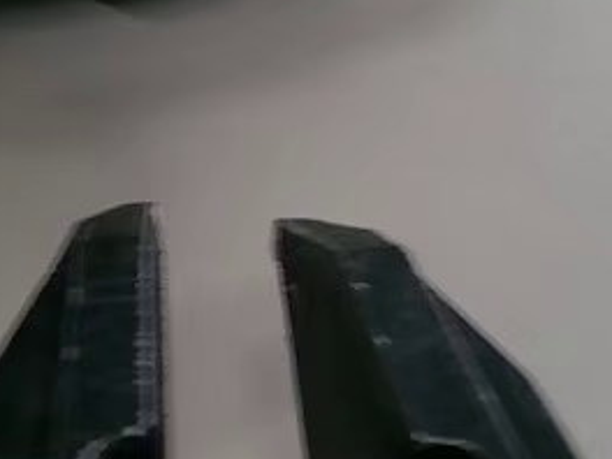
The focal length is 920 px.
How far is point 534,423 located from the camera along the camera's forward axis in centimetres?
7.3

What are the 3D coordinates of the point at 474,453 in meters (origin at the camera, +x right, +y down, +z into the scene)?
(0.012, 0.016, 0.069)

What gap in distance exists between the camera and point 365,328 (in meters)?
0.077

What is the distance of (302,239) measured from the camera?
9.7 centimetres

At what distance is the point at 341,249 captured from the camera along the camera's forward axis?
88mm

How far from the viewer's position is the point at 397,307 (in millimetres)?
80

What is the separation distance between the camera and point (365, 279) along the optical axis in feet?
0.273

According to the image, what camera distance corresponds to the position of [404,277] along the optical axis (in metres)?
0.085

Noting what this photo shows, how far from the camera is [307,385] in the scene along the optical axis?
91mm

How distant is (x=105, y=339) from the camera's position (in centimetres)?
7.2
